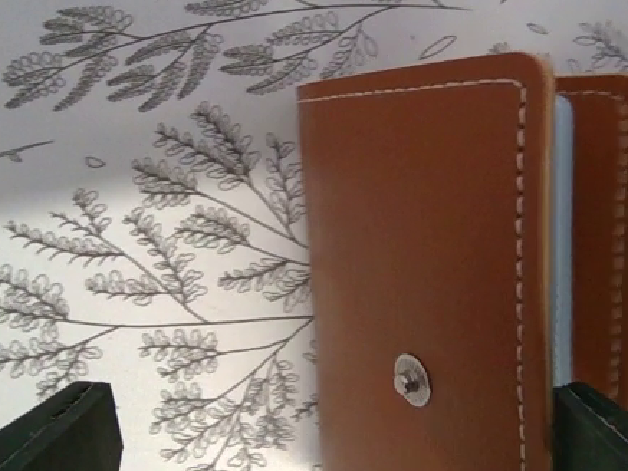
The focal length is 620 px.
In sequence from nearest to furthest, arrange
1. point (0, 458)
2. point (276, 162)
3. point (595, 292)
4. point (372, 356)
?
1. point (0, 458)
2. point (595, 292)
3. point (372, 356)
4. point (276, 162)

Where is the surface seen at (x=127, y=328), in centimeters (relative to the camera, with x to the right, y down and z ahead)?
(-4.5, 2.2, 15.3)

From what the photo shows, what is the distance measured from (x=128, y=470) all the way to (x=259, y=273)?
2.34 inches

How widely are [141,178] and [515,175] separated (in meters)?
0.093

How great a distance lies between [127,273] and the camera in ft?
0.494

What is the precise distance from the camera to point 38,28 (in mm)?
136

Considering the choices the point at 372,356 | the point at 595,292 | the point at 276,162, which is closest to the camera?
the point at 595,292

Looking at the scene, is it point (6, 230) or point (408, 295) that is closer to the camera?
point (408, 295)

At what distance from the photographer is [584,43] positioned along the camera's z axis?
16.1 cm

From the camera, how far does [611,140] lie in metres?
0.100

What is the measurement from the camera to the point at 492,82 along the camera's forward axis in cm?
8.5

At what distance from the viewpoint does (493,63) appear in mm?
85

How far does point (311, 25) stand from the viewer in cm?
14.7

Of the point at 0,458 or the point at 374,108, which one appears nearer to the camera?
the point at 0,458

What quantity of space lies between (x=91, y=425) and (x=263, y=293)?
7.2 centimetres

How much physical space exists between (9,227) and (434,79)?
10.3 cm

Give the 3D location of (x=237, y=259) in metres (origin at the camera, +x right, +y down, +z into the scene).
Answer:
(-0.019, 0.006, 0.155)

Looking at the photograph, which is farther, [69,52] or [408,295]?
[69,52]

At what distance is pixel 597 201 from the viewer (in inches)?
4.06

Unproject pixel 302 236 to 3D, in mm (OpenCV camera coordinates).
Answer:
(-3, 0, 157)

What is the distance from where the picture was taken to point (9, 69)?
0.448ft

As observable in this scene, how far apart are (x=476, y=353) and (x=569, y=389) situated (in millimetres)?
14
